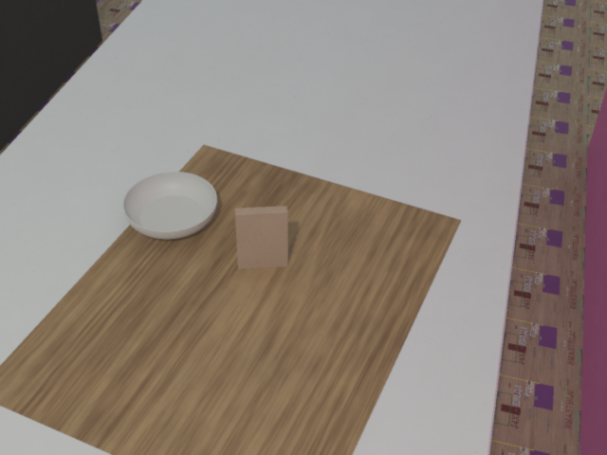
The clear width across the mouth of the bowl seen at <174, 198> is 0.110 meters.
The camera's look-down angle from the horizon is 42 deg.
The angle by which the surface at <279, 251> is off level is 90 deg.
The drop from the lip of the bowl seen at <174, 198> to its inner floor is 0.024 meters.
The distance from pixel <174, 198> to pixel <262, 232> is 0.172 meters.
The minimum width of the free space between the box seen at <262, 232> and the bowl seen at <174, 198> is 0.058 meters.
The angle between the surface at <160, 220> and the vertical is 90 deg.
